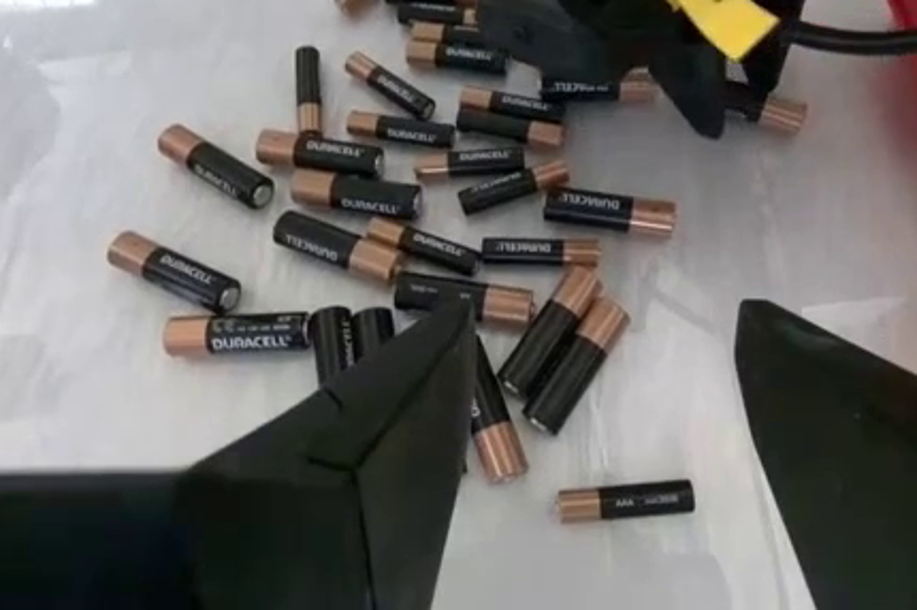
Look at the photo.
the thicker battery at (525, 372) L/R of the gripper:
left
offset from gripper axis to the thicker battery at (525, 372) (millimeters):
left by 16 / down by 72
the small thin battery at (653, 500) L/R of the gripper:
right
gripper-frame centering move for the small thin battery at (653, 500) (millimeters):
right by 24 / down by 103
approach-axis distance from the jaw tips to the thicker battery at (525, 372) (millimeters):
102
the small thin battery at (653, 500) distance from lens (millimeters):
217
